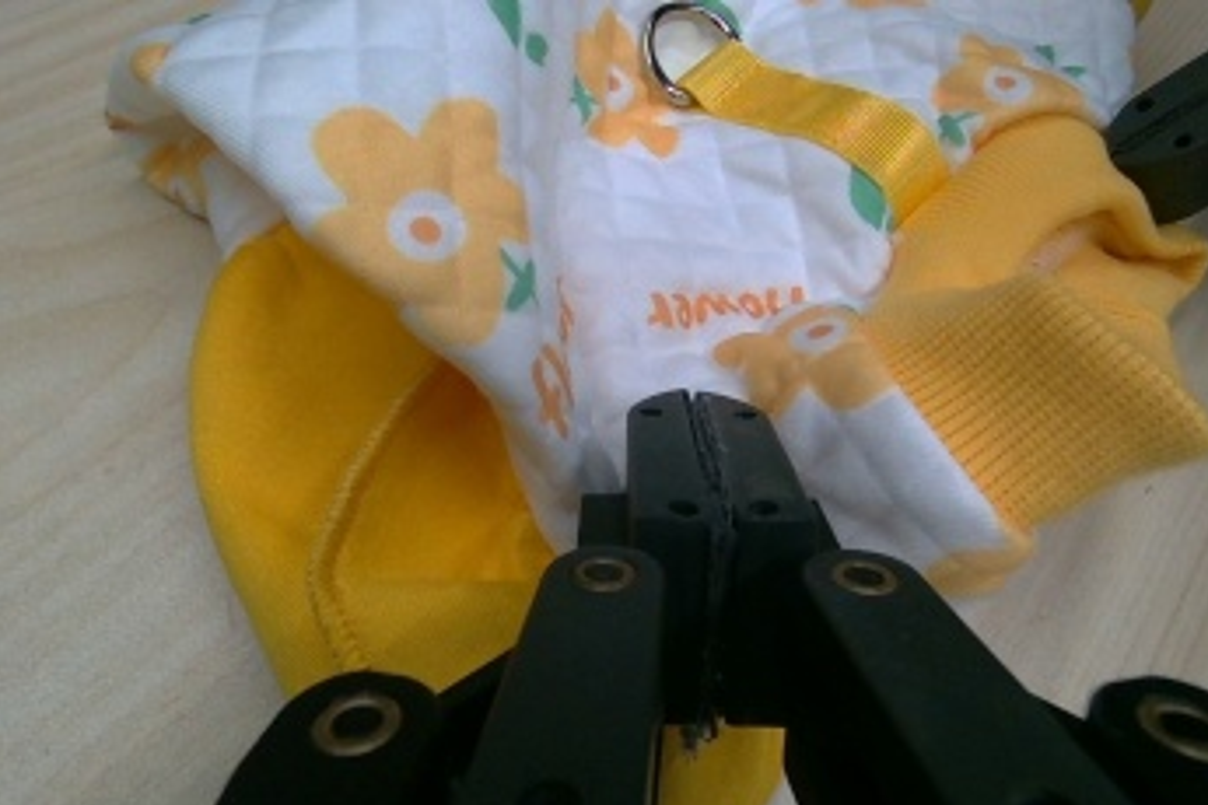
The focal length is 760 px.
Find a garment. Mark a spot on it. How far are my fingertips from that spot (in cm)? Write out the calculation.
Where the fingertips would meet: pixel (691, 470), depth: about 11.4 cm
Garment: pixel (530, 250), depth: about 9.0 cm
Ahead = object depth - fingertip depth = 9.0 - 11.4 = -2.4 cm
Right of the fingertips: about -2.1 cm
Down from the fingertips: about -2.8 cm
Total distance = sqrt(ahead^2 + right^2 + down^2) = sqrt((-2.4)^2 + (-2.1)^2 + (-2.8)^2) = 4.2 cm
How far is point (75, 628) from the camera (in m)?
0.099
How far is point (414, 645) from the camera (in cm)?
9.1
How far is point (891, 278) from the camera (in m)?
0.115
